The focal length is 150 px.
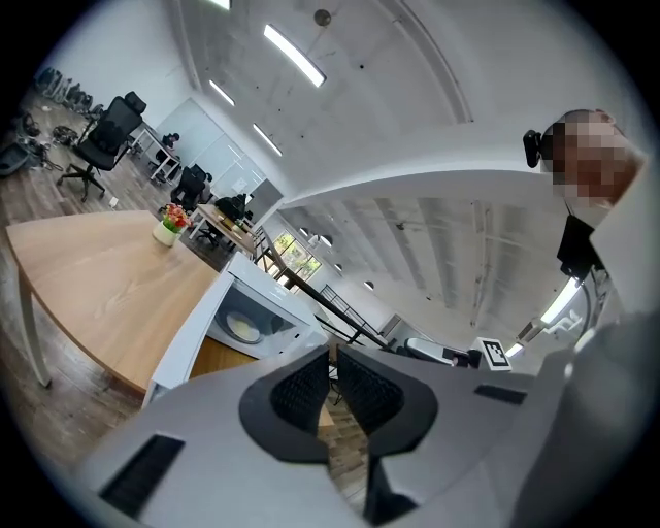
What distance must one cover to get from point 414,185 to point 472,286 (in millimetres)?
4020

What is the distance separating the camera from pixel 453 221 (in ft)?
8.592

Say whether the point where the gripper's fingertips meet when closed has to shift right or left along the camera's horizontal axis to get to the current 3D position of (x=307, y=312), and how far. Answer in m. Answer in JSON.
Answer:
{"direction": "left", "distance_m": 0.121}

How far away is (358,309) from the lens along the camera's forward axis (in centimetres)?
659.6

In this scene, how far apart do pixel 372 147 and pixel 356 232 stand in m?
3.596

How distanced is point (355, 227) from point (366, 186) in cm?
440.5

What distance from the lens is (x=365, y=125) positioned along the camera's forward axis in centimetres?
226.2

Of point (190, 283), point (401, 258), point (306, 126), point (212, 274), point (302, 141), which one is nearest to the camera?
point (190, 283)

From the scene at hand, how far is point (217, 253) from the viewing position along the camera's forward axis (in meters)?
2.917

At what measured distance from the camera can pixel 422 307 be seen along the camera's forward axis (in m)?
5.918

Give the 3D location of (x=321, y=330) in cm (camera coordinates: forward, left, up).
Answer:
(62.5, 4.7, -26.6)

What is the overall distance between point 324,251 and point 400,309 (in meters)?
4.212

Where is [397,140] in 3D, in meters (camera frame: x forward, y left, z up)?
(2.120, -1.116, 2.179)

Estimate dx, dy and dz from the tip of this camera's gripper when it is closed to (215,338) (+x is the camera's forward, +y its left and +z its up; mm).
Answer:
(317, 406, -189)

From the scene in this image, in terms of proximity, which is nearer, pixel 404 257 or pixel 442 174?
pixel 442 174

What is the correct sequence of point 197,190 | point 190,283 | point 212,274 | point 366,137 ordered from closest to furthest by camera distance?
point 190,283, point 212,274, point 197,190, point 366,137

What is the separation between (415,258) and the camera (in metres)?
4.672

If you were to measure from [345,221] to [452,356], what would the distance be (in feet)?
19.970

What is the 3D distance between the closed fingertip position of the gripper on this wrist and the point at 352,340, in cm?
244.9

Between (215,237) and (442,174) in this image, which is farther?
(215,237)

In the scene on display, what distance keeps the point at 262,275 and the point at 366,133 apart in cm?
330.9

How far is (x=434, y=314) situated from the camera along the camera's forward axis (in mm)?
5611

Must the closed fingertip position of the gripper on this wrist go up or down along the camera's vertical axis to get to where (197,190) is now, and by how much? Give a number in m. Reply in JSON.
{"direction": "up", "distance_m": 1.332}

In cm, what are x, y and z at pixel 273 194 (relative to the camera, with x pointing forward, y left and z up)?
(528.7, 218.5, 272.8)

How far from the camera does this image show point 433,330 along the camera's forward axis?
18.020 ft

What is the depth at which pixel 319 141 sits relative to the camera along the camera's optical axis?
349.2 cm

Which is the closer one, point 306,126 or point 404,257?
point 306,126
